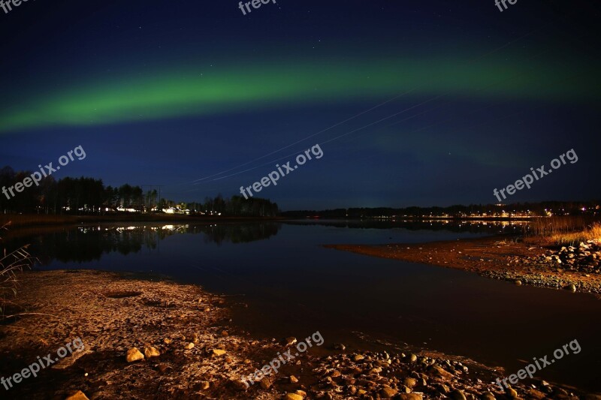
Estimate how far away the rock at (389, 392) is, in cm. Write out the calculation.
Edges: (379, 391), (397, 393)
Physical span ~ 29.5 cm
Apparent span = sqrt((397 - 379)**2 + (393 - 391)**2) = 18 px
Focal length ~ 330 px
Depth = focal length * physical span / apparent span = 330 * 29.5 / 18 = 540.8 cm
